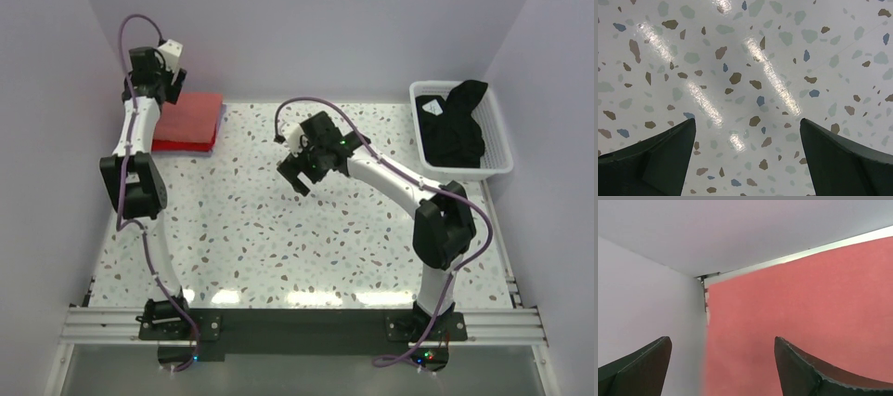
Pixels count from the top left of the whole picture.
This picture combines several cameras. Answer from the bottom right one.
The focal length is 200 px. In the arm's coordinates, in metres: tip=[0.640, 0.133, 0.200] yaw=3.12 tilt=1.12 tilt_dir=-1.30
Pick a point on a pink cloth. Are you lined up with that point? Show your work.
Pink cloth: pixel (806, 312)
Where the gripper would land if lowered vertically: (778, 344)
Error right in the image ≈ 0.040 m
Error up in the image ≈ 0.041 m
Image right, in the arm's axes = (cos(yaw), sin(yaw)) = (cos(3.12), sin(3.12)) = (-1.000, 0.022)
Image up, in the arm's axes = (-sin(yaw), cos(yaw)) = (-0.022, -1.000)
Move = error right · image right + error up · image up = 0.040 · (-1.000, 0.022) + 0.041 · (-0.022, -1.000) = (-0.041, -0.040) m
Target = tip + move = (0.640, 0.133) + (-0.041, -0.040) = (0.599, 0.093) m
Distance to move = √((-0.041)² + (-0.040)²) = 0.057 m
Lined up (within 0.02 m)? 0.057 ≥ 0.02, so no
